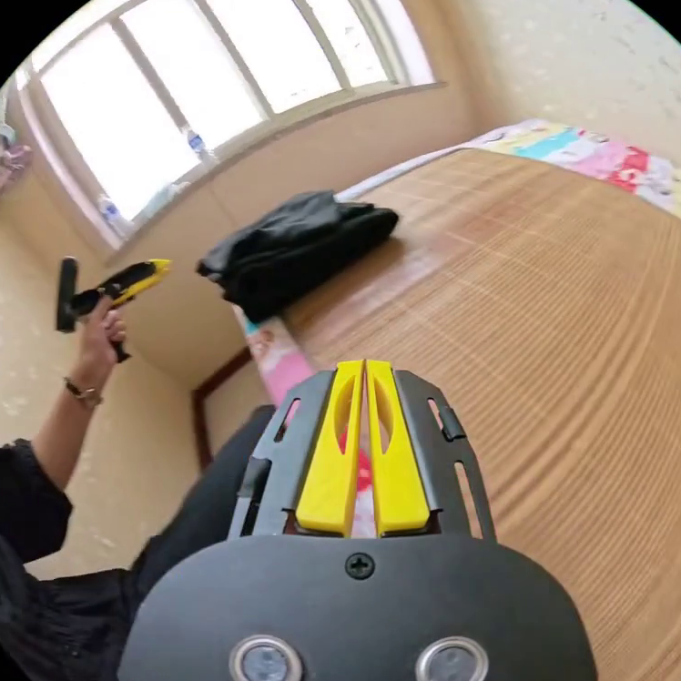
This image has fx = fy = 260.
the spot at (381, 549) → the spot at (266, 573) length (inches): 1
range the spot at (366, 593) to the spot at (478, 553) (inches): 1
